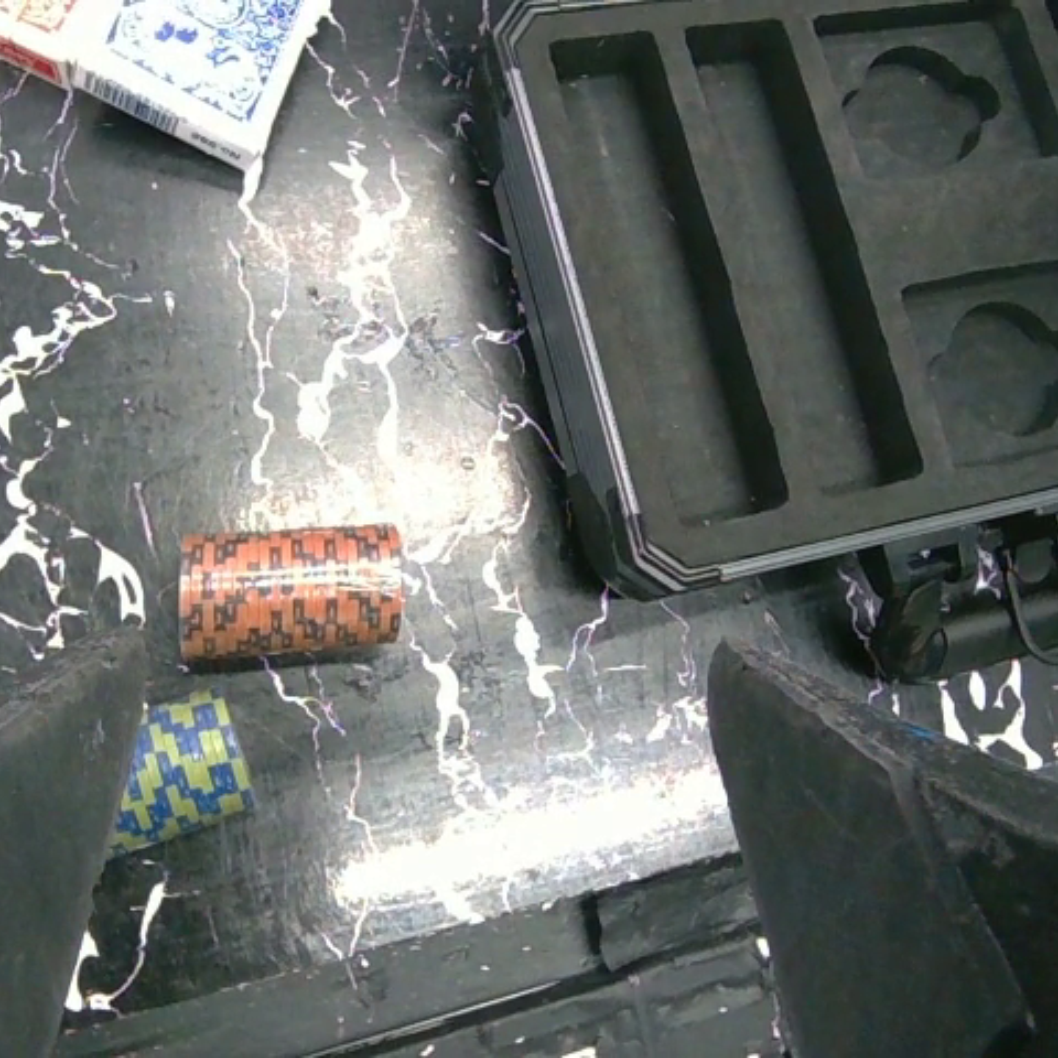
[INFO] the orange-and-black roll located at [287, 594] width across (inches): 1.4
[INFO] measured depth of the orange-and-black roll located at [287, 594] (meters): 0.288
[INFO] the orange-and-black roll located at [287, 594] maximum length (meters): 0.066
